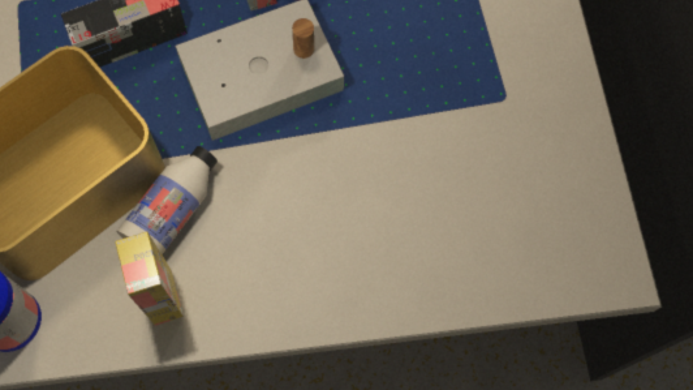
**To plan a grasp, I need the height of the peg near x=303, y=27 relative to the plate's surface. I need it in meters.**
0.053 m

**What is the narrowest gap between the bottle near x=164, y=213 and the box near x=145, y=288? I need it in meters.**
0.008 m

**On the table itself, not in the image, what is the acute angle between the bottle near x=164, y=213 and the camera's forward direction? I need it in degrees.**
29 deg

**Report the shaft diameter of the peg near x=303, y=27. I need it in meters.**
0.026 m

